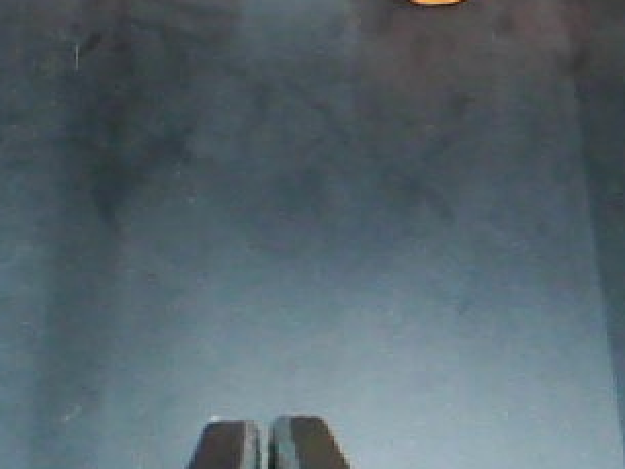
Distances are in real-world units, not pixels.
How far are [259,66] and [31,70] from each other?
0.398 feet

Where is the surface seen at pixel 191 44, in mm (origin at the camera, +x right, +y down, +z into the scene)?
(-65, -103, 549)

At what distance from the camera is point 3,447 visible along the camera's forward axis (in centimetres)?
45.4

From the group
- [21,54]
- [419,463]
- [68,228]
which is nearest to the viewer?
[419,463]

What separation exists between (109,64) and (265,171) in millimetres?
105

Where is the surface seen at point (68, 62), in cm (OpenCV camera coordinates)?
(-13.0, -9.2, 54.0)

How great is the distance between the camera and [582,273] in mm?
501

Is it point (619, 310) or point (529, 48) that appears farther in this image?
point (529, 48)

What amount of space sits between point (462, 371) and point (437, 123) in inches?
5.26

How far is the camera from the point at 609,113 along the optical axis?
0.539 metres

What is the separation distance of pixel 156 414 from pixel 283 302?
0.265 ft

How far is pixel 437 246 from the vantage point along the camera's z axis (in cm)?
50.5

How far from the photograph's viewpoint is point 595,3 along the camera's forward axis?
56.8cm

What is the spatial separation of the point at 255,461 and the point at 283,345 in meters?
0.378

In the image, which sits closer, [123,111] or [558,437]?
[558,437]

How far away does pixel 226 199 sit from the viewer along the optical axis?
1.676ft

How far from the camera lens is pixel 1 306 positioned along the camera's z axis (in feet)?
1.580

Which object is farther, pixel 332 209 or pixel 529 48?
pixel 529 48

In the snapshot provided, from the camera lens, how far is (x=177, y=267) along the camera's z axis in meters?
0.495

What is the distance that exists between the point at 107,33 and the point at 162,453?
232mm

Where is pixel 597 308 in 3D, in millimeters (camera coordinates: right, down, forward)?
(136, 35, 494)

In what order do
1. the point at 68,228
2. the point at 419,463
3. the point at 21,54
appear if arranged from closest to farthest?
the point at 419,463, the point at 68,228, the point at 21,54

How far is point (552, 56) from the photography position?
0.553 m
